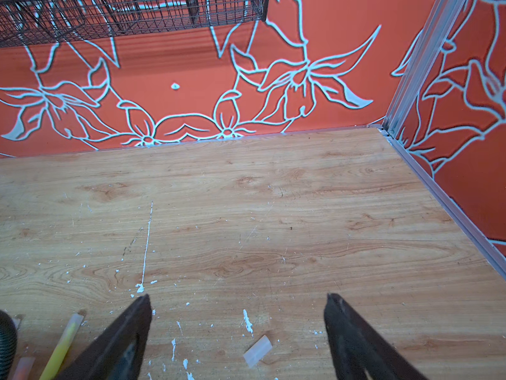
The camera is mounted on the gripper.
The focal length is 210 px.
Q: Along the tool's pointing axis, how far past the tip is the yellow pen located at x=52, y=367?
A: About 8.4 centimetres.
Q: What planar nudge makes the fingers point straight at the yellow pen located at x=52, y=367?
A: 24.3 centimetres left and 23.3 centimetres down.
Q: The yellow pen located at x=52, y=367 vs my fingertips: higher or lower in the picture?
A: Lower.
